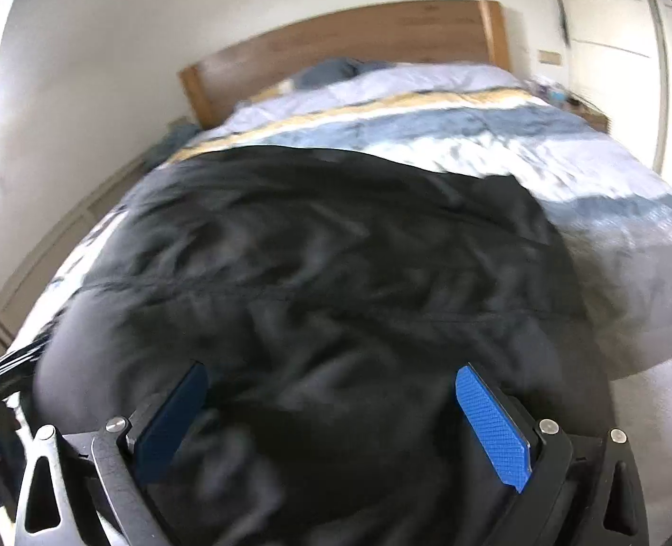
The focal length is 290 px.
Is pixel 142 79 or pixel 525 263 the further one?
pixel 142 79

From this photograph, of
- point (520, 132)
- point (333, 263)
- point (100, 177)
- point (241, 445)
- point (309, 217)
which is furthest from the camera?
point (100, 177)

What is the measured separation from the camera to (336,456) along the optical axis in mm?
96

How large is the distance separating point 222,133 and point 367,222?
1340 millimetres

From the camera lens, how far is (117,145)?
1.294 meters

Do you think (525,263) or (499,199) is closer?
(525,263)

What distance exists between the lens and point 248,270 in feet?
0.489

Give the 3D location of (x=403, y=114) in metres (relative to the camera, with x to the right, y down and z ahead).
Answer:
(0.211, -0.496, 0.802)

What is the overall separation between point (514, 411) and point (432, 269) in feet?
0.319

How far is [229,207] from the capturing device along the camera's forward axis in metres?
0.186

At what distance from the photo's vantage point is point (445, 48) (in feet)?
3.669

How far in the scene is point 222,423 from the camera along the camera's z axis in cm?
10.1

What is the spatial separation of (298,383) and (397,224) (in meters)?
0.117

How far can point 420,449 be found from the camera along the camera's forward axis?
0.322 ft

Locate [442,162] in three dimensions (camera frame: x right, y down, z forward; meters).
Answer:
(0.191, -0.199, 0.475)

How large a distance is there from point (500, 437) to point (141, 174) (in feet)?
6.853

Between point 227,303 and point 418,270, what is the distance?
10.1cm

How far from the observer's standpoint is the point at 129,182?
1.436m

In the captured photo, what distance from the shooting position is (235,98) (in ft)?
4.606

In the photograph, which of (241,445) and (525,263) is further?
(525,263)

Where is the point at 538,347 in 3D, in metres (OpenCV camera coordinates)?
(0.099, 0.036, 0.115)

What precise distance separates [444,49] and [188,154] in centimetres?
139.0

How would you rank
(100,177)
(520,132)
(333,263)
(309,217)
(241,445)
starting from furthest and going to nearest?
(100,177)
(520,132)
(309,217)
(333,263)
(241,445)
